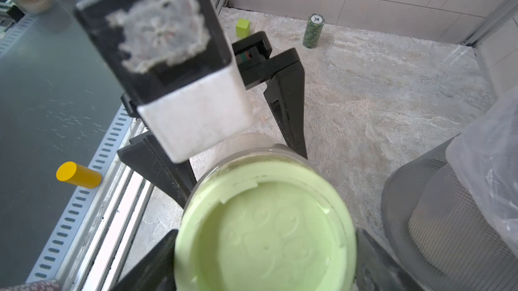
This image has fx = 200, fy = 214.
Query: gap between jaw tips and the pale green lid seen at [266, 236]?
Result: 0.8 centimetres
